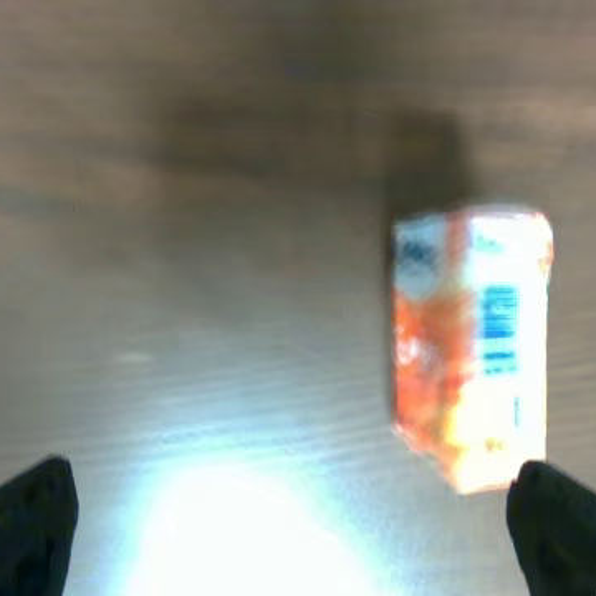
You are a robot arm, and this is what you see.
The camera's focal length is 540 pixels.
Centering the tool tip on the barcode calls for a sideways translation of 5 cm right.
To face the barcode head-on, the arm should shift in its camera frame up.
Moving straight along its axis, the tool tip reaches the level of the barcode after 4 cm.
